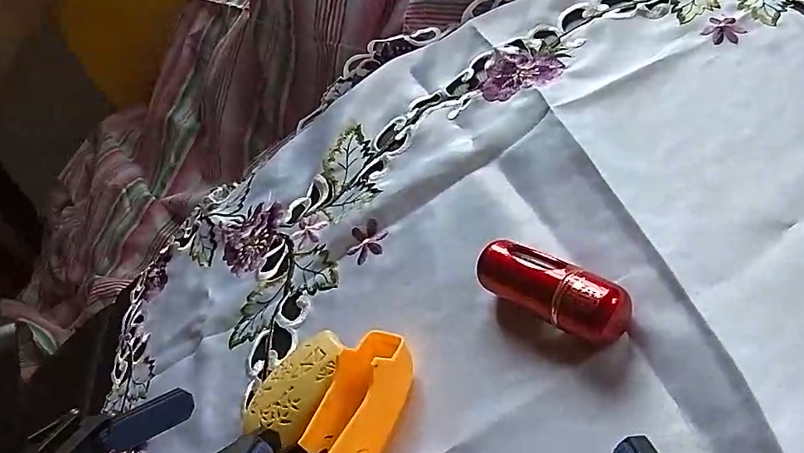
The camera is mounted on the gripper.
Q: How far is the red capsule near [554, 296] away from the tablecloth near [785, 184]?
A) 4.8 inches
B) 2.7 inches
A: A)
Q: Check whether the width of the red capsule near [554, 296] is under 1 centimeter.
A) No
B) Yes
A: A)
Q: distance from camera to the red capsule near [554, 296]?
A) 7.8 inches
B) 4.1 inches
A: A)
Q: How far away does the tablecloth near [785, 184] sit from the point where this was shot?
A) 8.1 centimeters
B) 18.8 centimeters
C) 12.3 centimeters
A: B)
